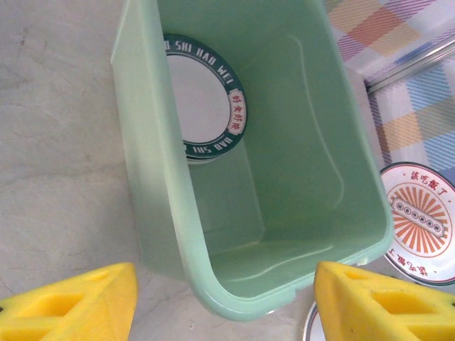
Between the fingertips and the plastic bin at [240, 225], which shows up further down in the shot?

the fingertips

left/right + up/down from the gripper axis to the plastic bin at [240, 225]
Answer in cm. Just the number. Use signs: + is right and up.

(2.6, -19.0)

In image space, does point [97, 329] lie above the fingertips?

no

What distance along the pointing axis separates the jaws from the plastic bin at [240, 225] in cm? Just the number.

28.0

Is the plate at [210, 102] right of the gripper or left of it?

left

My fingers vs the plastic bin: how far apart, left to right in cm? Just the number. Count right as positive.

2.6

